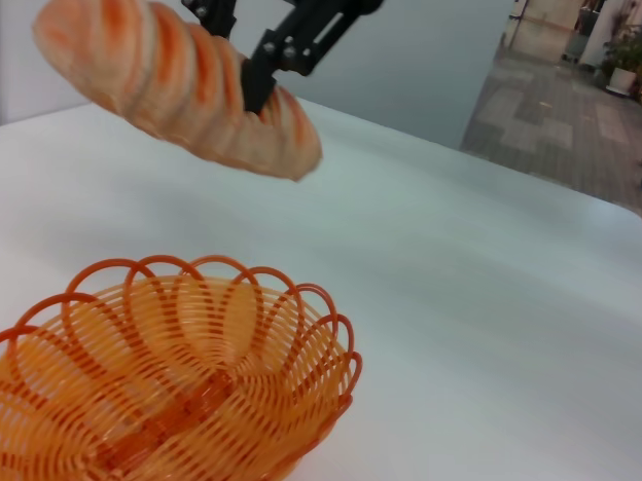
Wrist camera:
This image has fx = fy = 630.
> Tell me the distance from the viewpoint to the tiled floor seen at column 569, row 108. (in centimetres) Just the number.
424
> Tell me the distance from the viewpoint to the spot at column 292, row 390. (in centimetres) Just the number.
30
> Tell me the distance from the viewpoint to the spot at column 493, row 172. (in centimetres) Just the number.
74
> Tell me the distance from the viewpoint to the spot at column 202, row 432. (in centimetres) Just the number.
27
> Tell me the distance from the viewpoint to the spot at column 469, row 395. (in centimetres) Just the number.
35
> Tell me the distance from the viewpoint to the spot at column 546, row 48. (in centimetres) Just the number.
517
